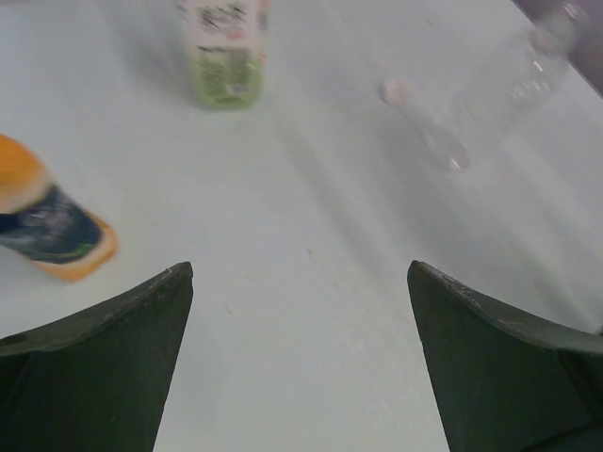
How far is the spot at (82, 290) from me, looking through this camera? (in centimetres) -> 35.4 centimetres.
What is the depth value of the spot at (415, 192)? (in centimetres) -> 44.8 centimetres.
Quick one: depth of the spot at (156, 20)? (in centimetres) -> 47.8 centimetres.
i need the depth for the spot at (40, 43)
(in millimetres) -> 440 millimetres.
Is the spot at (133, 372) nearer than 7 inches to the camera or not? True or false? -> True.
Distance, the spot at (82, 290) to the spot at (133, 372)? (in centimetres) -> 30.4 centimetres.
